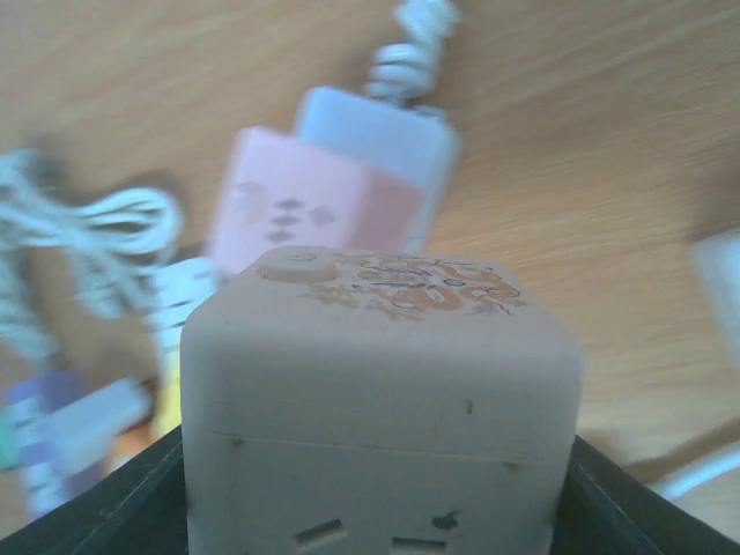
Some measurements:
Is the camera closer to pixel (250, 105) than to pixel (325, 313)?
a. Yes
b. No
b
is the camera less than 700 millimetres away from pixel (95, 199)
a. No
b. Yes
b
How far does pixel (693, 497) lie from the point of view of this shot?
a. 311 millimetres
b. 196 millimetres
b
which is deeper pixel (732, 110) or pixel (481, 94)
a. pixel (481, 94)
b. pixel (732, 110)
a
